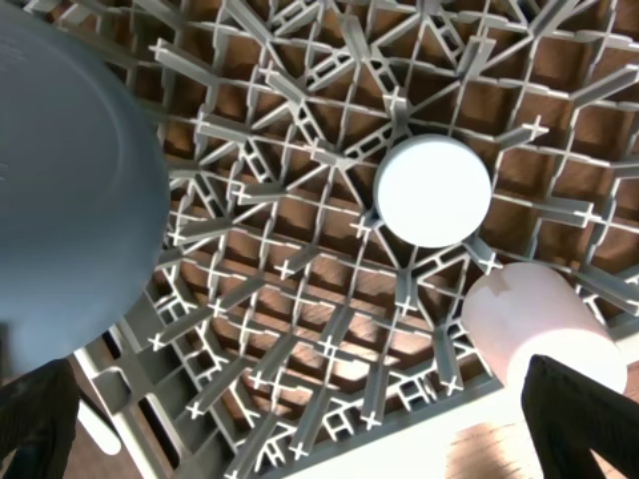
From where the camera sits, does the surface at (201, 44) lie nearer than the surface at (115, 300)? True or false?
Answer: False.
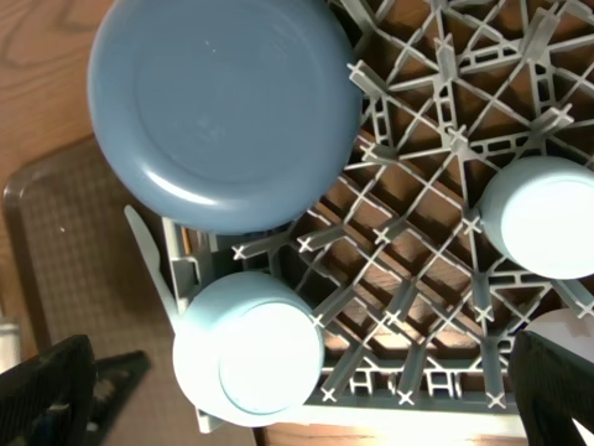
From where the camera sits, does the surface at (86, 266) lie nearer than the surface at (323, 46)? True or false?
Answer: False.
